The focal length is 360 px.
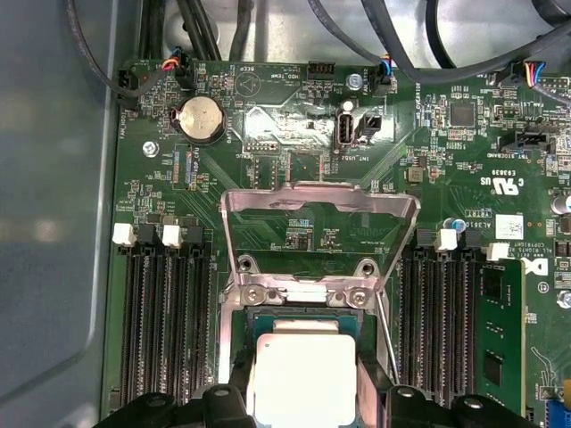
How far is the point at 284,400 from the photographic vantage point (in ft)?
0.489

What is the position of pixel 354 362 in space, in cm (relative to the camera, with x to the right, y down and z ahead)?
(3.0, 6.2, 15.0)

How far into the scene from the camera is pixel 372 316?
0.160 meters

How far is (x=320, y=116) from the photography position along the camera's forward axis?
0.549 feet

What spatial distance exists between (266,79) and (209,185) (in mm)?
57

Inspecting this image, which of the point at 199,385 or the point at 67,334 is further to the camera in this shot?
the point at 199,385

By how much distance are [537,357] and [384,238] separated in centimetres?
8.9

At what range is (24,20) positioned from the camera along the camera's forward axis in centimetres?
10.8

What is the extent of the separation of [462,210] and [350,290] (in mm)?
66

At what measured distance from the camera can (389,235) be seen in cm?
16.4

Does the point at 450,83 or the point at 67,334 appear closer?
the point at 67,334

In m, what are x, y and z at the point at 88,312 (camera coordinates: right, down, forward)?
(-0.084, 0.041, 0.151)

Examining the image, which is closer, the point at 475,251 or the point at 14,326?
the point at 14,326

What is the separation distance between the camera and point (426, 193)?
0.166m

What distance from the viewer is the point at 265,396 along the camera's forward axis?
15.0 cm

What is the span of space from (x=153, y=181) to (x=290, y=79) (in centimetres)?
8.0

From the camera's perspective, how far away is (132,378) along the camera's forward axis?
15.7 centimetres

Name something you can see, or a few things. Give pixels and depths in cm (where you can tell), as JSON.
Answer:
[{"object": "green memory stick", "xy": [500, 331], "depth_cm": 14.1}, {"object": "load plate", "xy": [320, 195]}]
